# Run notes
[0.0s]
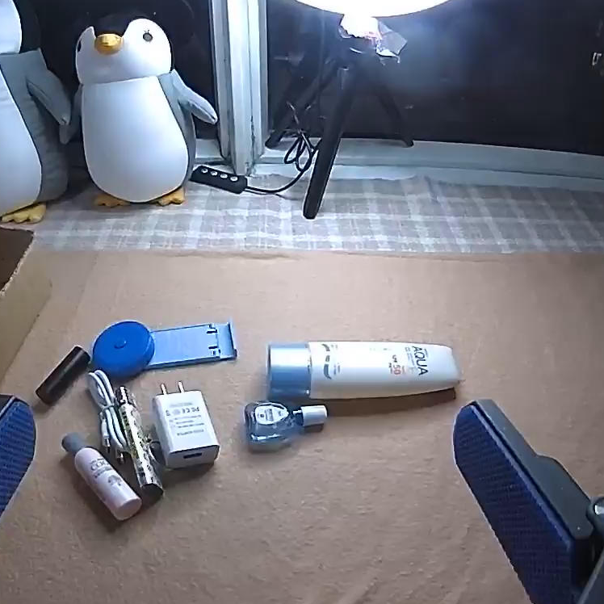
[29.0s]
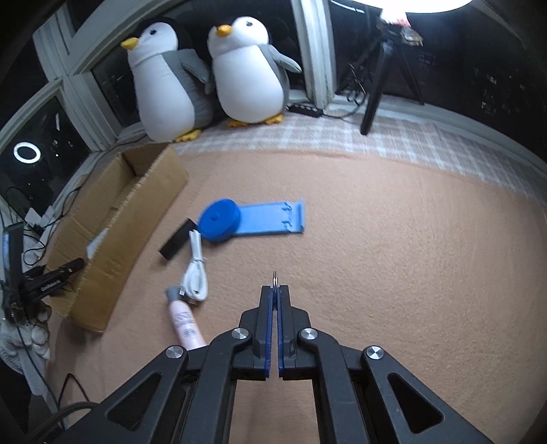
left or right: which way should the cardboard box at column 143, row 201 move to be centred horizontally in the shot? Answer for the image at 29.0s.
right
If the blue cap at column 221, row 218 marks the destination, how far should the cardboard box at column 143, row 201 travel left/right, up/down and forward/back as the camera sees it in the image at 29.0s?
right: 10.0 centimetres, down: 2.3 centimetres, forward: 0.1 centimetres
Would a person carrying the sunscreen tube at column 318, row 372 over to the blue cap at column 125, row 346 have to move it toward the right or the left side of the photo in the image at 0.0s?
left
